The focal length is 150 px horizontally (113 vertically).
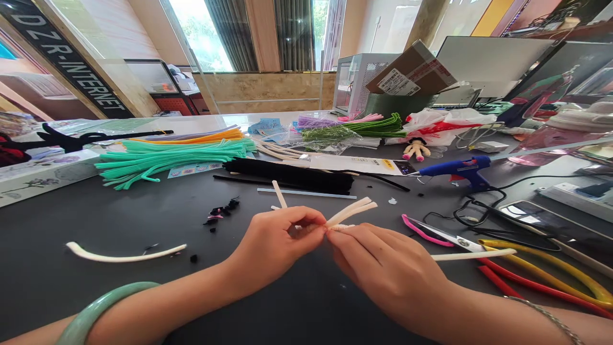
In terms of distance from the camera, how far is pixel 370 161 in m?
0.399

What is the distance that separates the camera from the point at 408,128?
48.3cm

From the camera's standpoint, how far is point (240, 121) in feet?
8.652

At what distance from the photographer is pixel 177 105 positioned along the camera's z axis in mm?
2780

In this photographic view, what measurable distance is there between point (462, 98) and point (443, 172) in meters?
0.984

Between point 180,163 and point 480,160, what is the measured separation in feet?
2.166

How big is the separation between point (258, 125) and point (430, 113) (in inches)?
24.26

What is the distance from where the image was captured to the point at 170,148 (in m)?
0.423

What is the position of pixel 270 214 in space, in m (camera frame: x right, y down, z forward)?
(-0.035, 0.055, 0.150)

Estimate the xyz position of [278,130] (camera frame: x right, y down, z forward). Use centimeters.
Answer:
(-12.4, -25.6, 68.6)

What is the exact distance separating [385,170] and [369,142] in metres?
0.167

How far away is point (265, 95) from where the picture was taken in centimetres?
214.6

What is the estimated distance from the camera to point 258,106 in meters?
2.208

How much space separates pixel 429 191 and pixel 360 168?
150 millimetres

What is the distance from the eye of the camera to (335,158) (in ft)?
1.331

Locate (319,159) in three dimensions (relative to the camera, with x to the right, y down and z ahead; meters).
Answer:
(0.038, -0.048, 0.400)

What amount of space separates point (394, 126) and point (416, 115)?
97 millimetres

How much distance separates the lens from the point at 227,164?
39.3 cm
